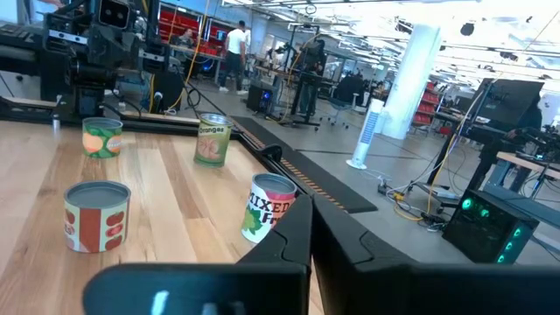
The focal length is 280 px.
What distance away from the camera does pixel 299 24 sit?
16.791ft

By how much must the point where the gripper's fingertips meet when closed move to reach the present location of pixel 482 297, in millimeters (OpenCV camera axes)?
(14, -1, -74)

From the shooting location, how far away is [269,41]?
16.817ft

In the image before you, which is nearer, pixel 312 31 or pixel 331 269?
pixel 331 269

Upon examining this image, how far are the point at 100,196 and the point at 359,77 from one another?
5.262 m

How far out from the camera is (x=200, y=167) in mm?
582

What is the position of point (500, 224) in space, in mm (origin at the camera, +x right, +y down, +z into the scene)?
(1729, 523, 2233)

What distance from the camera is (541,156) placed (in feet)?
7.674

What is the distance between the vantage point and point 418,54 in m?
4.551

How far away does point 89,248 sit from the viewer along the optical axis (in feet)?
0.988

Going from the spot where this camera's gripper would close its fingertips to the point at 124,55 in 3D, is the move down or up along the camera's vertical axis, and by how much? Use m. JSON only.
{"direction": "up", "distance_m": 0.183}

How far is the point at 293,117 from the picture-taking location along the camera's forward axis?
523.1cm

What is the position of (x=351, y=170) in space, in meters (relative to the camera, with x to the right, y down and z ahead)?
(0.918, 0.154, 3.882)

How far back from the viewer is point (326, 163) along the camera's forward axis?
3920mm

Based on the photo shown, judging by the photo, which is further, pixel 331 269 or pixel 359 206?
pixel 359 206

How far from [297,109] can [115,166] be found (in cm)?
483.5

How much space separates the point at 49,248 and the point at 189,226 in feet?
0.496

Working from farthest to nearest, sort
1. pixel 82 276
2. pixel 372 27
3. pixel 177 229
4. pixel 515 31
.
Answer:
pixel 372 27, pixel 515 31, pixel 177 229, pixel 82 276

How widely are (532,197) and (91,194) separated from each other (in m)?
3.507

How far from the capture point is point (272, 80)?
513.7 cm

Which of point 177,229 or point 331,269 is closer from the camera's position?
point 331,269

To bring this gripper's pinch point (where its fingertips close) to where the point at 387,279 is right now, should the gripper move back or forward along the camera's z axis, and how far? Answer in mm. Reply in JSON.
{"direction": "back", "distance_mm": 63}

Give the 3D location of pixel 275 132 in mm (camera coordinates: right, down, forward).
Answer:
(-143, -418, 4502)

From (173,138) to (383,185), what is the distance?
3204mm

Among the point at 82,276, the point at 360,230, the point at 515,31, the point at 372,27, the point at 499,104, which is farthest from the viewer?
the point at 372,27

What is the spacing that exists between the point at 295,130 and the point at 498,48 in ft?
10.792

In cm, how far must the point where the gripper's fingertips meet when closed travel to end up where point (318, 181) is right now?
310.3
